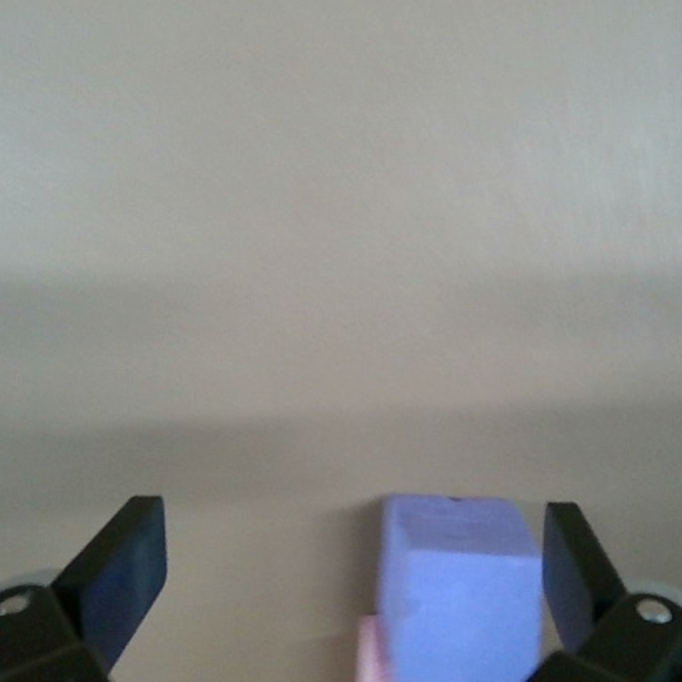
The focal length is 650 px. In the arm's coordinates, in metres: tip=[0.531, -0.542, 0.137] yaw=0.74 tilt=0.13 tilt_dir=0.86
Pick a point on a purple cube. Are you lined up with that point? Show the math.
Purple cube: at (458, 591)
Where the gripper would land: (337, 402)
Gap right in the image: about 0.042 m
Gap up in the image: about -0.062 m
Image right, in the arm's axes = (cos(yaw), sin(yaw)) = (cos(0.74), sin(0.74)) = (0.738, 0.674)
Image up, in the arm's axes = (-sin(yaw), cos(yaw)) = (-0.674, 0.738)
Move = gap right * image right + gap up * image up = 0.042 * (0.738, 0.674) + (-0.062) * (-0.674, 0.738) = (0.073, -0.017) m
Goal = tip + move = (0.531, -0.542) + (0.073, -0.017) = (0.604, -0.559) m
Length of the move = sqrt(0.073^2 + (-0.017)^2) = 0.075 m
Lined up (within 0.02 m)? 0.075 >= 0.02, so no
